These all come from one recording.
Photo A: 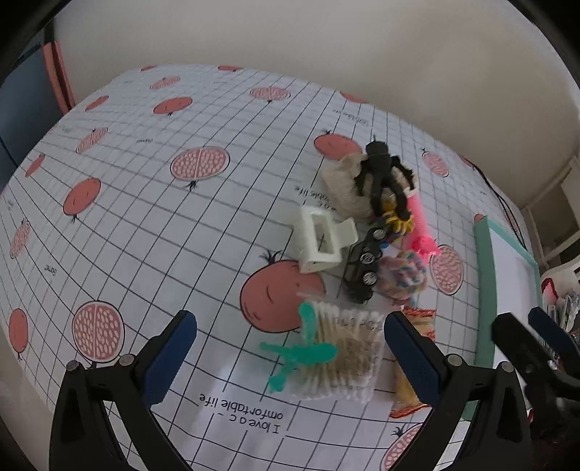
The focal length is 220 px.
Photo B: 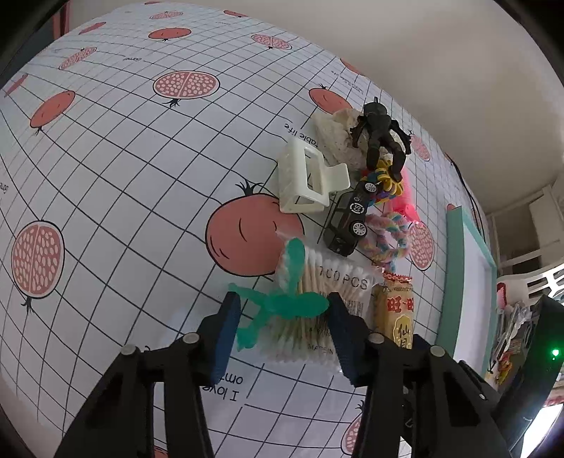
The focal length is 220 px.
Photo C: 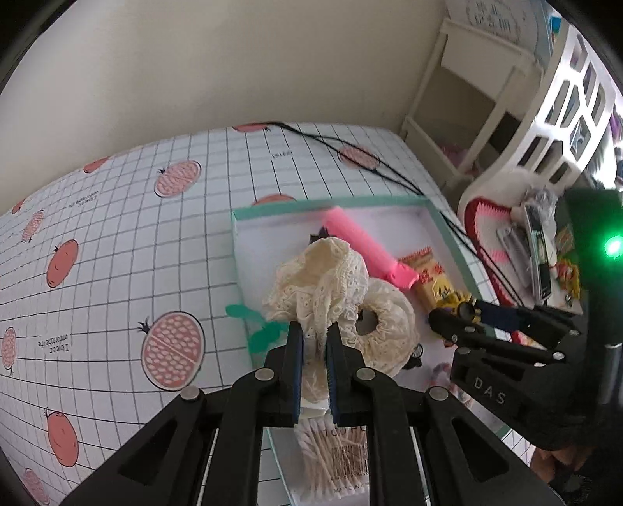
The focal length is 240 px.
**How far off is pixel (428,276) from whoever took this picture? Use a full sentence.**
Measured from the camera, pixel (428,276) is 207 mm away.

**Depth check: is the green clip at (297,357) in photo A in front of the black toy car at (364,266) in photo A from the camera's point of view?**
yes

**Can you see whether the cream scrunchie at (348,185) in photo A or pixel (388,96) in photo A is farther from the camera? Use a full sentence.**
Ranking the cream scrunchie at (348,185) in photo A and pixel (388,96) in photo A by depth, the farther comes out as pixel (388,96) in photo A.

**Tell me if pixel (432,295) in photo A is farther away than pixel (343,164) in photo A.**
no

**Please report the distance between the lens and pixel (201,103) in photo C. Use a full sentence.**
Pixel (201,103) in photo C sits 322 mm from the camera.

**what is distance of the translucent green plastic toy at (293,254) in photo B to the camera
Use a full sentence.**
The image puts the translucent green plastic toy at (293,254) in photo B at a depth of 111 mm.

